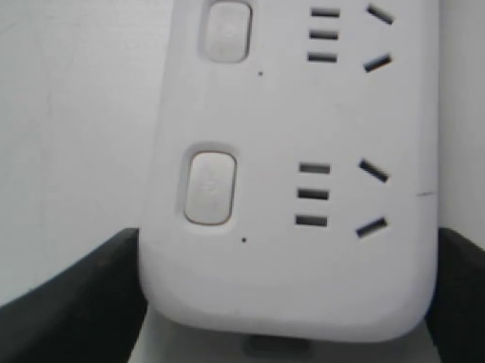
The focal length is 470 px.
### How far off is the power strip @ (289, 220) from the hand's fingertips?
Distance from the claw tips to the power strip @ (289, 220) is estimated at 1.9 cm.

